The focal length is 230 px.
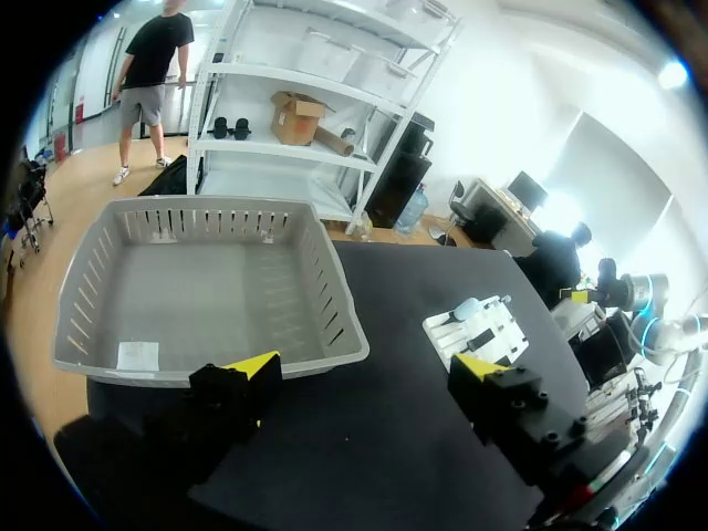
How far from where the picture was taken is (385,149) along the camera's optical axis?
1.302m

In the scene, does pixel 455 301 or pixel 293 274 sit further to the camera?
pixel 455 301

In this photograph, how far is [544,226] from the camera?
6.017 feet

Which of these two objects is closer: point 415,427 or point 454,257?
point 415,427

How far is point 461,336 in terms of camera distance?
372 millimetres

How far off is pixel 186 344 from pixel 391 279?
0.333 metres

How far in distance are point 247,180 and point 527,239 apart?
2.862m

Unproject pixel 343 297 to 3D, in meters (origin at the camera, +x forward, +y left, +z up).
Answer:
(0.240, 0.022, -0.027)

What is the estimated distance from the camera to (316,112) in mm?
988

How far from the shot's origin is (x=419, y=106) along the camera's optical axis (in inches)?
58.39

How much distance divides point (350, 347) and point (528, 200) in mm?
2732

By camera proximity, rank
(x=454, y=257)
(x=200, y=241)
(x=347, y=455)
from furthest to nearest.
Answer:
(x=454, y=257)
(x=200, y=241)
(x=347, y=455)

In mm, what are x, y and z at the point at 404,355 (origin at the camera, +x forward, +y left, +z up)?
(308, -56, -119)

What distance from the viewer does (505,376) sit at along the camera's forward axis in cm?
7.4

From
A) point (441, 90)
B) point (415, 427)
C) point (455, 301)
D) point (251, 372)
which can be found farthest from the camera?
point (441, 90)

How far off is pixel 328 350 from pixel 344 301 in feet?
0.220

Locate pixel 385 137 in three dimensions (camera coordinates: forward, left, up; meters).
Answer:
(1.567, -0.160, 1.015)

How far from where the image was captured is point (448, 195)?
2.362 metres

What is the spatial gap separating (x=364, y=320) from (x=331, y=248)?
0.116m

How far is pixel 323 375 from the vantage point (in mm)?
246

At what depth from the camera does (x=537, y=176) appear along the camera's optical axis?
6.954 ft

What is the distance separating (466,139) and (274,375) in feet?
7.908

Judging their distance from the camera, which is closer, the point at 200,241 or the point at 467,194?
the point at 200,241
